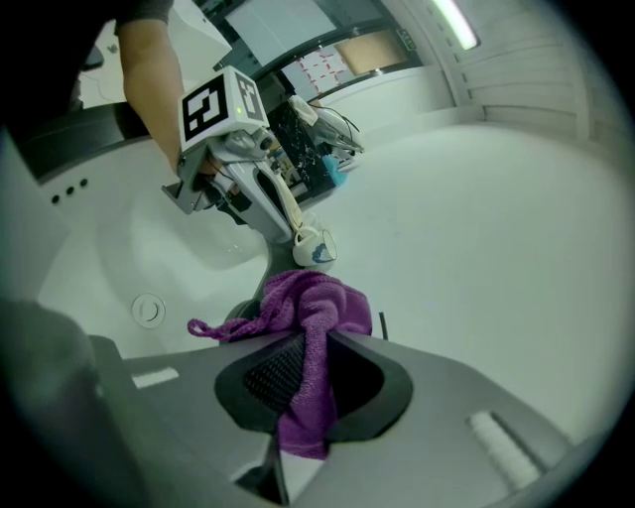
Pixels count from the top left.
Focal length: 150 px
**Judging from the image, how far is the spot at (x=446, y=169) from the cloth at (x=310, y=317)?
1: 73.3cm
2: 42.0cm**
1

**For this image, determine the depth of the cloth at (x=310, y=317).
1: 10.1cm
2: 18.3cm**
1

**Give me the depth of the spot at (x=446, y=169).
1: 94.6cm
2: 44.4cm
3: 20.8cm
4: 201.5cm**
2

